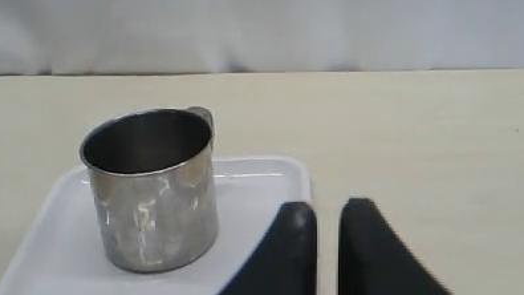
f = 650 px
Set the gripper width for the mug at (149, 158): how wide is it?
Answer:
7.6 cm
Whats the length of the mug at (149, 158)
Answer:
11.1 cm
